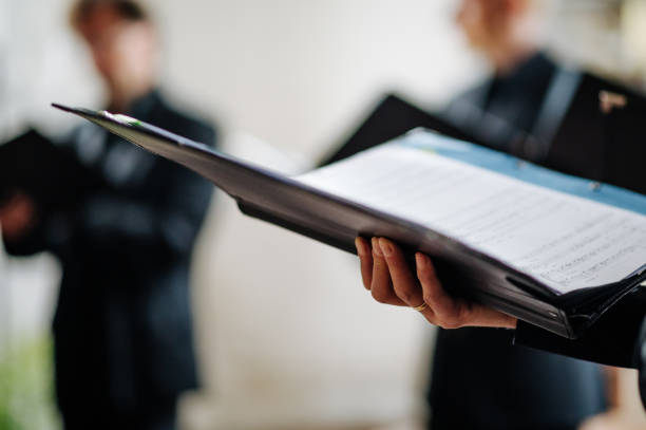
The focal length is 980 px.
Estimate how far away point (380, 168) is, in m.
0.69
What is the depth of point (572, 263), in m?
0.59
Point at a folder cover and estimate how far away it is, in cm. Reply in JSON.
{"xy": [409, 231], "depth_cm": 57.0}
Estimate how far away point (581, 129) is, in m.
0.79
